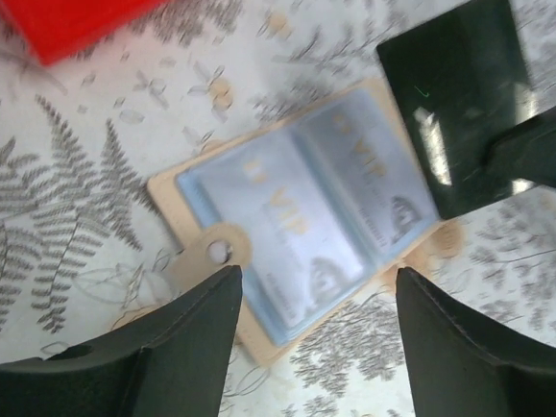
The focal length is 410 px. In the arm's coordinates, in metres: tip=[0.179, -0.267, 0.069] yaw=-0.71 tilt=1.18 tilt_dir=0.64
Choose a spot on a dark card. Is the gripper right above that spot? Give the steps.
Dark card: pixel (454, 94)
Going straight down, the gripper lands at: (263, 289)
Error right in the image: about 0.050 m
Error up in the image: about 0.074 m
Image right, in the arm's axes = (cos(yaw), sin(yaw)) = (cos(-0.71), sin(-0.71)) = (0.758, -0.652)
Image up, in the arm's axes = (-sin(yaw), cos(yaw)) = (0.652, 0.758)
Move = error right * image right + error up * image up = 0.050 * (0.758, -0.652) + 0.074 * (0.652, 0.758) = (0.086, 0.023) m
Target = tip + move = (0.179, -0.267) + (0.086, 0.023) = (0.265, -0.244) m
Distance to move = sqrt(0.086^2 + 0.023^2) = 0.089 m
Lined up (within 0.02 m)? 0.089 >= 0.02, so no
